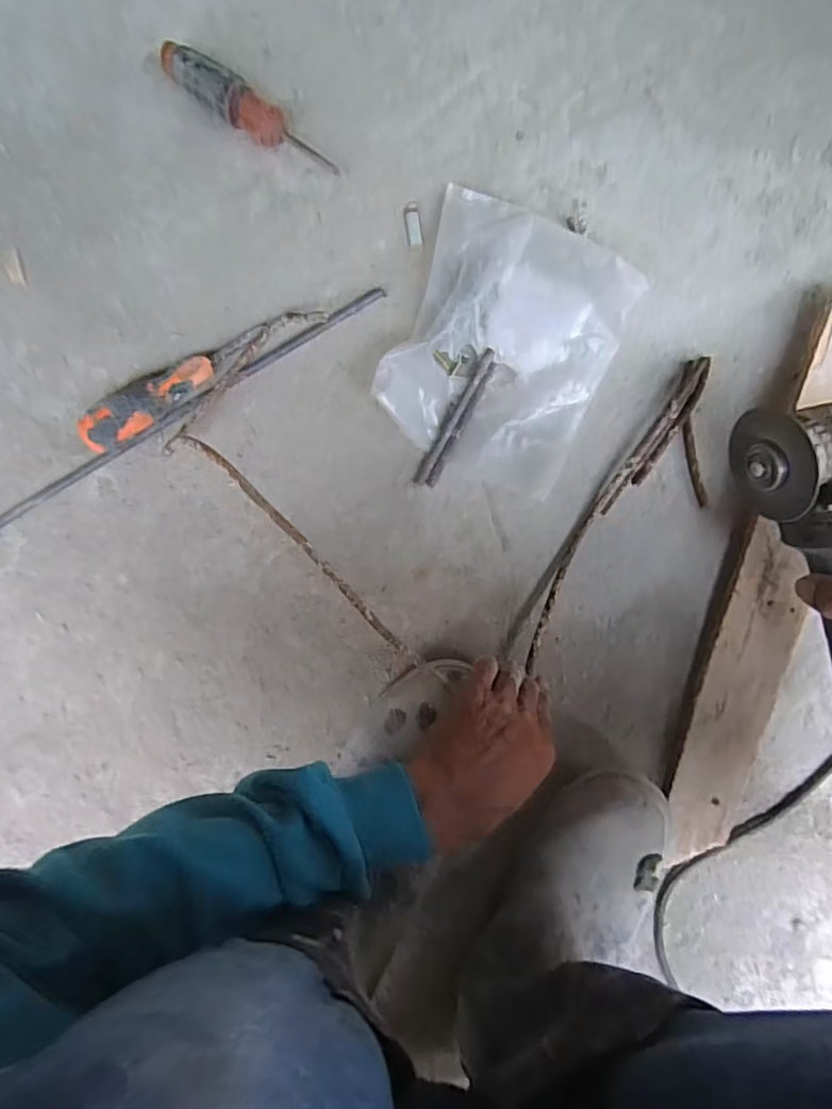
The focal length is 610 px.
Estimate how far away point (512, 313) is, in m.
0.461
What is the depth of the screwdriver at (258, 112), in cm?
47.8
